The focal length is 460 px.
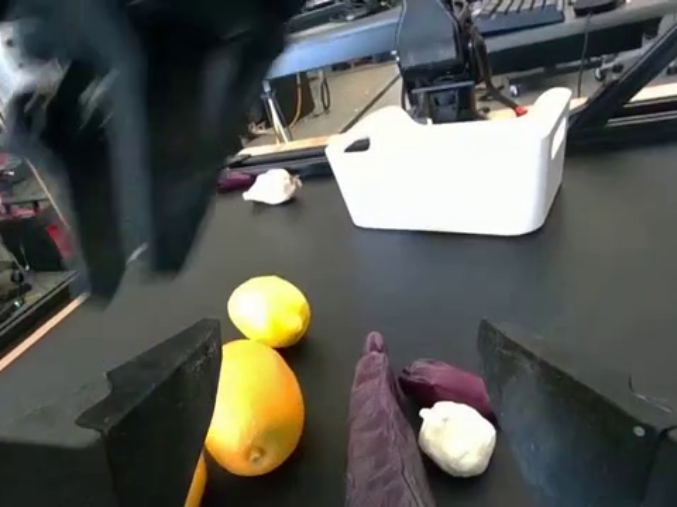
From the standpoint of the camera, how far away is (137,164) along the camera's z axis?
0.116 metres

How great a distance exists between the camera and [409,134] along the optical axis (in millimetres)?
501

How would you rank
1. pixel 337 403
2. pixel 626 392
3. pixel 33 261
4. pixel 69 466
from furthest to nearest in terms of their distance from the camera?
pixel 33 261
pixel 337 403
pixel 626 392
pixel 69 466

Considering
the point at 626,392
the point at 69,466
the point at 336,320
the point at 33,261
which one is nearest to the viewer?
the point at 69,466

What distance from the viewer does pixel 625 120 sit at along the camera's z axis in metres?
0.484

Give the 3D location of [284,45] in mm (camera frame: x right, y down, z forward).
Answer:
(-16, -61, 133)

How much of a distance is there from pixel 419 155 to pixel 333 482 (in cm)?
26.3

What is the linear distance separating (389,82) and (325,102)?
2.067ft

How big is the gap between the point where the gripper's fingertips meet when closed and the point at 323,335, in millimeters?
229

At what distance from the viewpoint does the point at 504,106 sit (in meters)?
0.516

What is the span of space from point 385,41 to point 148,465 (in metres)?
0.879

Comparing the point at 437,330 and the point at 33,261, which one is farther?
the point at 33,261

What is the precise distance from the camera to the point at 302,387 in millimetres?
295

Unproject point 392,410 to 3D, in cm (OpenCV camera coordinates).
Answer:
(2.6, 7.6, 22.3)

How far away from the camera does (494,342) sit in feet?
0.325

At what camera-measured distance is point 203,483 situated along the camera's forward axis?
24.1cm

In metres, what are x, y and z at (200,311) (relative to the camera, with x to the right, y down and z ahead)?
(-0.123, 0.052, 0.401)

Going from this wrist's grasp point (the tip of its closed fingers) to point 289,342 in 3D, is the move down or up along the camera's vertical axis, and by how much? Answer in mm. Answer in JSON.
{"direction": "down", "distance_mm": 42}

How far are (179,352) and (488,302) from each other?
275 mm

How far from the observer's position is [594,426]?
70 millimetres

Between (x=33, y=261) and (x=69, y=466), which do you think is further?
(x=33, y=261)

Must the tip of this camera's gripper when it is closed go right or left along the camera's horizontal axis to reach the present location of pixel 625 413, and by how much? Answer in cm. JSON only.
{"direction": "right", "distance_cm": 3.6}

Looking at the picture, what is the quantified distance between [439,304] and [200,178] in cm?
24.3

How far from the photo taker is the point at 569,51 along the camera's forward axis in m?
0.765

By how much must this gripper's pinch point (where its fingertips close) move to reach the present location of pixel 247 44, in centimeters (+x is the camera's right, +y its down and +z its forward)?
(-2.9, -7.9, 1.8)

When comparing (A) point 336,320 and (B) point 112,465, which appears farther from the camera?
(A) point 336,320
